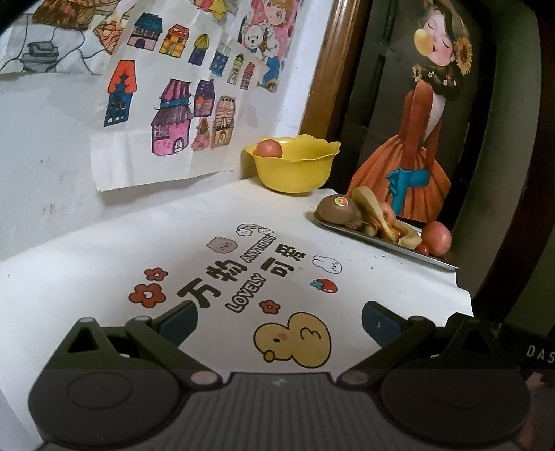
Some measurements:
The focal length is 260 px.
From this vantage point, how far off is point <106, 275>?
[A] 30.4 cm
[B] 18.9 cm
B
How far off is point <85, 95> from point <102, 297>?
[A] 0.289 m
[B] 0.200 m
B
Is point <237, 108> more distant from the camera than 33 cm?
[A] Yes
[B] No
A
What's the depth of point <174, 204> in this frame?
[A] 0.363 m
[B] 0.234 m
A
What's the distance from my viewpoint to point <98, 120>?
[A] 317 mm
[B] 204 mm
B
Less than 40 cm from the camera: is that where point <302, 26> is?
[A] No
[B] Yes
A
